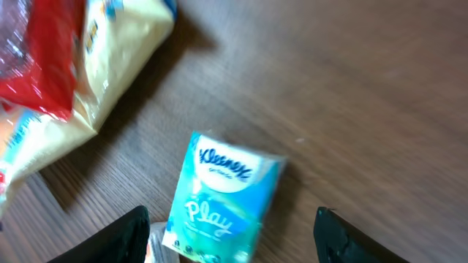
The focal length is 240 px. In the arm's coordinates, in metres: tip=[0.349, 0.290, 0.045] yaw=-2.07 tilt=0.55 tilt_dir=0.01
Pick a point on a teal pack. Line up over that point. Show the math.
Teal pack: pixel (229, 174)
Spot straight below the gripper: (246, 201)
Error right in the image ≈ -0.009 m
Error up in the image ≈ 0.014 m
Image right, in the arm's axes = (cos(yaw), sin(yaw)) = (cos(-2.07), sin(-2.07)) = (-0.479, -0.878)
Image up, in the arm's axes = (-sin(yaw), cos(yaw)) = (0.878, -0.479)
Move = error right × image right + error up × image up = -0.009 × (-0.479, -0.878) + 0.014 × (0.878, -0.479) = (0.017, 0.001) m
Goal = tip + move = (0.349, 0.290) + (0.017, 0.001) = (0.366, 0.291) m
Length of the move = √(0.017² + 0.001²) = 0.017 m
Already lined up (within 0.02 m)? 0.017 < 0.02, so yes
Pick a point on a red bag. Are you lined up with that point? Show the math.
Red bag: pixel (38, 82)
Spot straight below the gripper: (246, 201)
Error right in the image ≈ -0.120 m
Error up in the image ≈ 0.064 m
Image right, in the arm's axes = (cos(yaw), sin(yaw)) = (cos(-2.07), sin(-2.07)) = (-0.479, -0.878)
Image up, in the arm's axes = (-sin(yaw), cos(yaw)) = (0.878, -0.479)
Move = error right × image right + error up × image up = -0.120 × (-0.479, -0.878) + 0.064 × (0.878, -0.479) = (0.114, 0.075) m
Goal = tip + move = (0.349, 0.290) + (0.114, 0.075) = (0.463, 0.365) m
Length of the move = √(0.114² + 0.075²) = 0.136 m
Lined up (within 0.02 m)? 0.136 ≥ 0.02, so no
